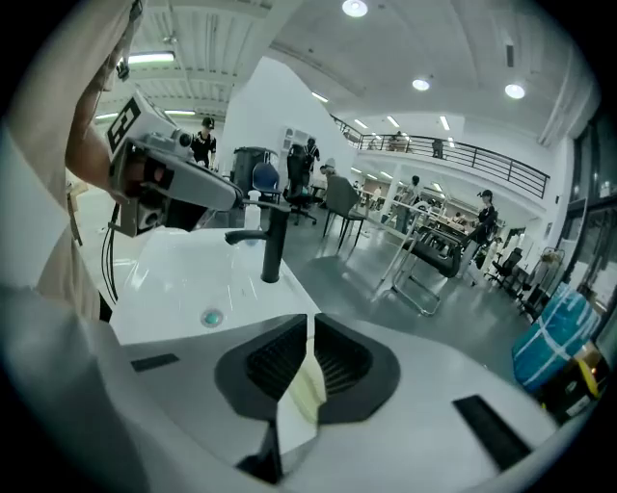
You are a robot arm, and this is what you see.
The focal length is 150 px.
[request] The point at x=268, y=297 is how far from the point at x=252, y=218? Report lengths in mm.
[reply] approx. 244 millimeters
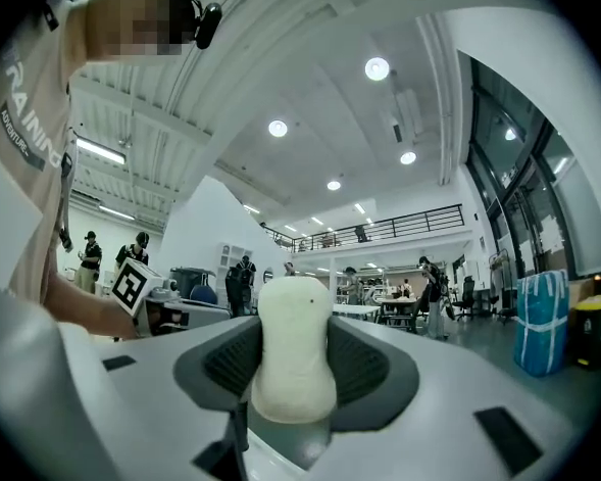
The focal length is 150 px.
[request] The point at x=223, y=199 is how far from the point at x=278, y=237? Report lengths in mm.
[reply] approx. 4287 millimeters
